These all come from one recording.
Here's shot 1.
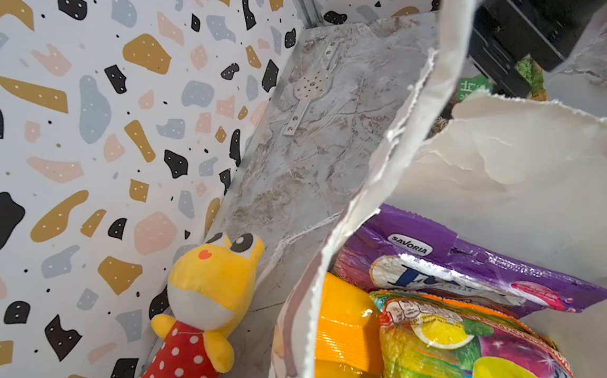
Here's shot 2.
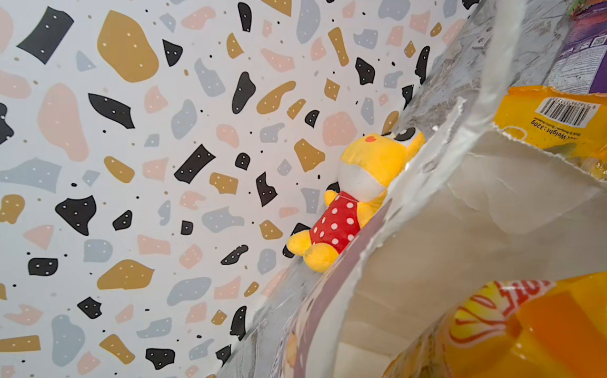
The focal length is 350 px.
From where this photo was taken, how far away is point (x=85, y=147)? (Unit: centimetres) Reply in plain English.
41.6 cm or so.

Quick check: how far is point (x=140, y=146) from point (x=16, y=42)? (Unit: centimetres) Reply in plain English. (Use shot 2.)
That's roughly 13.8 cm.

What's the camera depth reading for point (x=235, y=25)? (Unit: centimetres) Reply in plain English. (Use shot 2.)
Looks like 46.5 cm.

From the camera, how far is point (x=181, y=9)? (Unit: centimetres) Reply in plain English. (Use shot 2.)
Approximately 43.5 cm.

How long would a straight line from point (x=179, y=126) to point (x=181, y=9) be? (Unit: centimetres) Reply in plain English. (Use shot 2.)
12.4 cm or so.

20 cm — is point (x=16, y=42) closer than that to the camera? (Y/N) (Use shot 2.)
N

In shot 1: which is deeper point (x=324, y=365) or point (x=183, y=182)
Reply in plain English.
Probably point (x=183, y=182).

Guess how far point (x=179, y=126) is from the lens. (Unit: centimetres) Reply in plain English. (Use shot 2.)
About 45.7 cm from the camera.

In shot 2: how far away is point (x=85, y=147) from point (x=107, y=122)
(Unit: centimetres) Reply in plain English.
It's about 3.5 cm.

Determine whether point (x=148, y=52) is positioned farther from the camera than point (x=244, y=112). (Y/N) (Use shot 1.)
N

